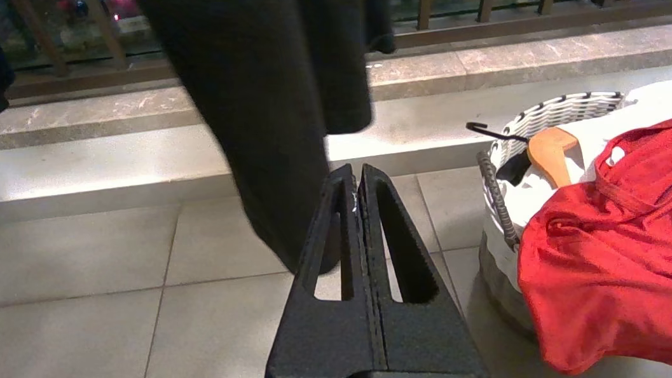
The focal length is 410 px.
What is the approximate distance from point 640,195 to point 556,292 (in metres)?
0.16

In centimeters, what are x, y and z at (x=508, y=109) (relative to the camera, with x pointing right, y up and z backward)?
(38.4, 17.9, -94.4)

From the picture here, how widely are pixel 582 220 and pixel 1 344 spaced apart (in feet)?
3.31

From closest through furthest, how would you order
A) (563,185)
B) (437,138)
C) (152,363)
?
1. (563,185)
2. (152,363)
3. (437,138)

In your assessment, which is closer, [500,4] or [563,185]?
[563,185]

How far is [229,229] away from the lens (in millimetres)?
926

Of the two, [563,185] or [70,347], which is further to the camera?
[70,347]

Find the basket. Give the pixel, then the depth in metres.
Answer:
(554,110), 0.658 metres

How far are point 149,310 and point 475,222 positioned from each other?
2.328 ft

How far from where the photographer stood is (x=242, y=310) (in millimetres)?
788

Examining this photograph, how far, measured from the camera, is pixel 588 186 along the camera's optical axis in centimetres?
51.2

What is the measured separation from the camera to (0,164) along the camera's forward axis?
2.930 ft

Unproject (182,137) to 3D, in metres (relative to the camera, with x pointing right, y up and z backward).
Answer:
(-0.339, 0.114, -0.896)

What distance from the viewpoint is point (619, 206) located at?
0.45 metres

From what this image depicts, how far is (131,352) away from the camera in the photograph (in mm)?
745

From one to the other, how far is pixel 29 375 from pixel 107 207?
39.3cm

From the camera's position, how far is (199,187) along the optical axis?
3.204ft

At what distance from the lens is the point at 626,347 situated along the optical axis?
426mm
